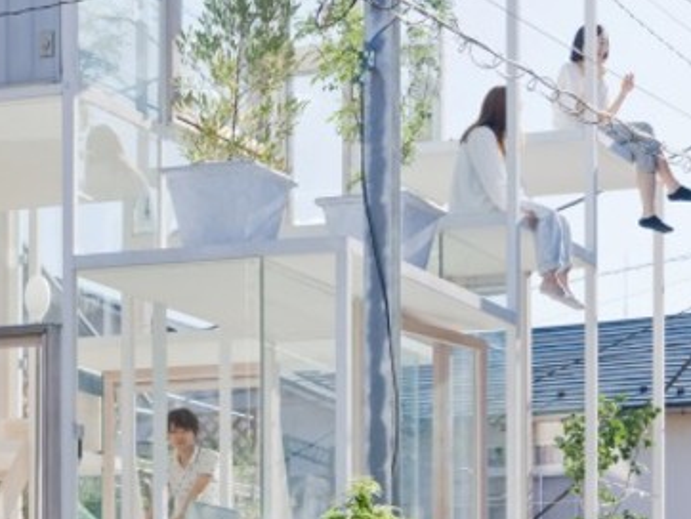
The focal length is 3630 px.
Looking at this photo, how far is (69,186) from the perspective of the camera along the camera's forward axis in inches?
843

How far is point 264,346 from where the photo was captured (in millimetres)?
20866

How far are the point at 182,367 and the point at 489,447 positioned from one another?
3.15m

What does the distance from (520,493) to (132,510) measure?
391cm

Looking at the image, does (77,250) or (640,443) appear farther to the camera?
(640,443)

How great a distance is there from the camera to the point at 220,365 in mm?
21157

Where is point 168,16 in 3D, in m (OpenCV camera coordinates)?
(-1.09, -1.50, 22.33)

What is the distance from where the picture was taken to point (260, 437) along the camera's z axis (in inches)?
820

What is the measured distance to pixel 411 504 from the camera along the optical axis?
22.1m

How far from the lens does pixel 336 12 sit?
877 inches

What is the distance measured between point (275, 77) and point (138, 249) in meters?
1.54

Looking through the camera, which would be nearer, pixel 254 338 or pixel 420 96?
pixel 254 338

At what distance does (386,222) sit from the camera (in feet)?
66.0

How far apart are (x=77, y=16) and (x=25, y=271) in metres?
5.05

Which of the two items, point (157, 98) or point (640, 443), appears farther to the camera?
point (640, 443)

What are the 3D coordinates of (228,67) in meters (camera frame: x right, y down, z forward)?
(-0.73, -1.19, 22.44)

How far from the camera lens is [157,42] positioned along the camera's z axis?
22.3 metres

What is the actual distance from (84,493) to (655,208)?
21.6 feet

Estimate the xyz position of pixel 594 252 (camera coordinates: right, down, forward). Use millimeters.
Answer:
(1748, -47, 25493)

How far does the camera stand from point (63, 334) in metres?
21.5

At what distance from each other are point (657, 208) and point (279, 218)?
219 inches
